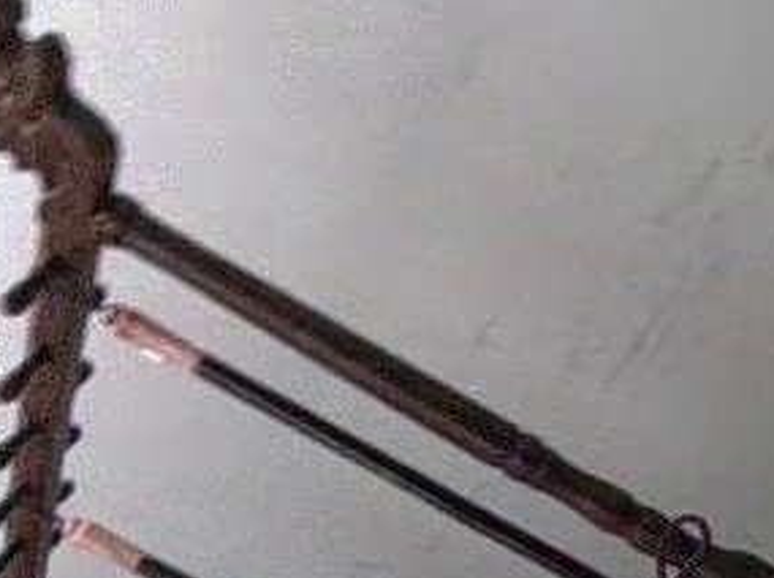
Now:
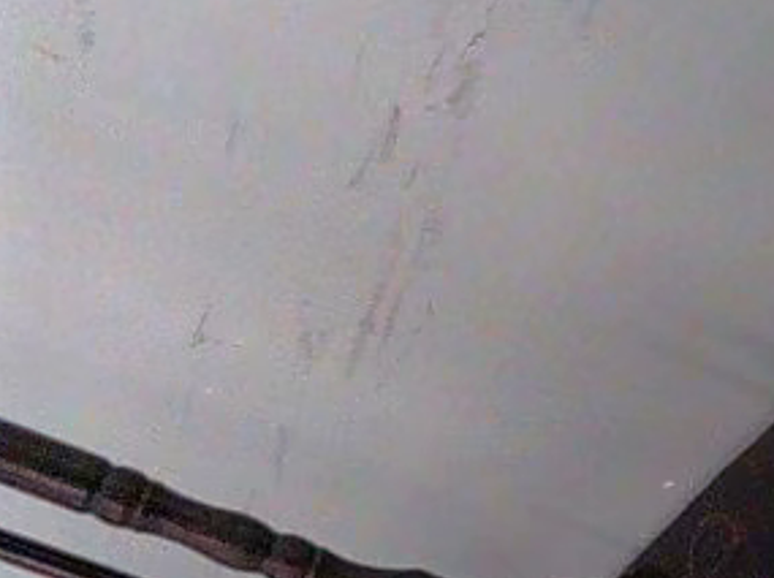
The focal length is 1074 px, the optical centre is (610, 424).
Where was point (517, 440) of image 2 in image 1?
[745, 466]
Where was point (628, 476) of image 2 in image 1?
out of view
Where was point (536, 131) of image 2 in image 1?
out of view
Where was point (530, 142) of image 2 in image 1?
out of view
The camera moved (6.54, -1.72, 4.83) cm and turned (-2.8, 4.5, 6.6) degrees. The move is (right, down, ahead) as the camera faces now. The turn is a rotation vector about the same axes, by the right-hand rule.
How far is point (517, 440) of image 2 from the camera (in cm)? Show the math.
Match in image 1: (745, 466)
Lens distortion: small
Without the rotation = (745, 466) rotated by (2.8, -4.5, -6.6) degrees = (661, 403)
Shift in x = 661 - 517 = 144 px
Pixels from centre = 661 - 610 = 51 px
Depth = (focal length * move right - pixels from centre * move ahead) / shift = (1074 * 6.54 - 51 * 4.83) / 144 = (7023.96 - 246.33) / 144 = 6777.63 / 144 = 47.1 cm
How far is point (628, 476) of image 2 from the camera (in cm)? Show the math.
Match in image 1: out of view, so can't triangulate
Depth ~ 48.1 cm
